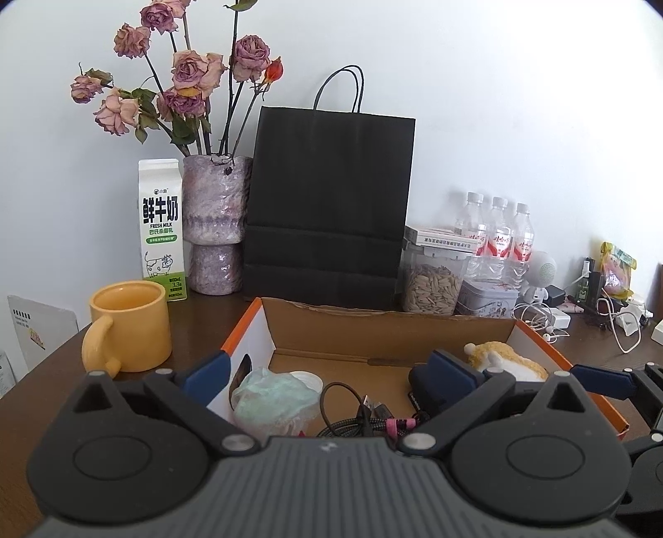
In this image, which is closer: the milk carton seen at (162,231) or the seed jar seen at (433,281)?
the milk carton
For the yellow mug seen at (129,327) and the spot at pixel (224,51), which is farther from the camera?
the spot at pixel (224,51)
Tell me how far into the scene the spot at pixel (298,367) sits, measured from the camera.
33.8 cm
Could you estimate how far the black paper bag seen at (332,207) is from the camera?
47.8 cm
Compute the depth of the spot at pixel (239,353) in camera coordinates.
25.5 cm
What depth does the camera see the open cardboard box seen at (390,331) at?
35.0 cm
